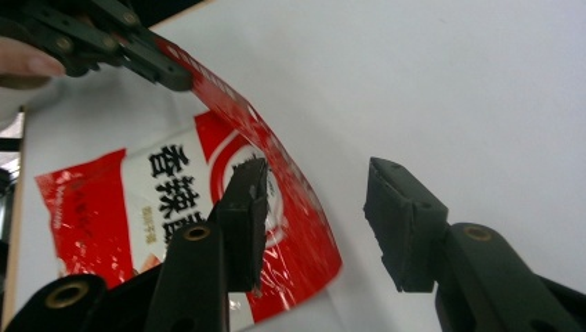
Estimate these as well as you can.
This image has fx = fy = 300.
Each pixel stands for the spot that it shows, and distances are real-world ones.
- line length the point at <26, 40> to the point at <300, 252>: 7.4 inches
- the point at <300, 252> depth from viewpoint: 6.5 inches
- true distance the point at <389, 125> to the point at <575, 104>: 4.2 inches
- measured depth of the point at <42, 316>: 2.0 inches
